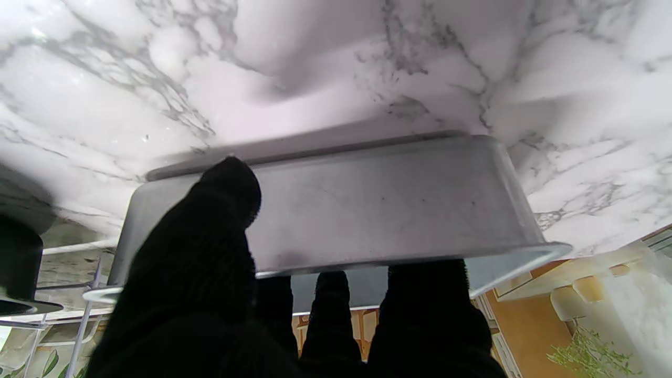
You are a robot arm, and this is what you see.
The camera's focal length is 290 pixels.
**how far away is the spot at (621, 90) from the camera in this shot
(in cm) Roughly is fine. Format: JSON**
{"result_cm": 14}

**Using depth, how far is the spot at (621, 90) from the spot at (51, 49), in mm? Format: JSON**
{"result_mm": 245}

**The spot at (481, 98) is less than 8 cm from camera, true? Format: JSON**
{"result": false}

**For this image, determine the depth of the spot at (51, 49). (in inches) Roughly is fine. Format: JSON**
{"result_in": 4}

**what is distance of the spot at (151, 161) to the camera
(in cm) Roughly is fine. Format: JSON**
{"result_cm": 16}

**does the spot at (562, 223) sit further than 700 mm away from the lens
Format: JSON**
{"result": false}

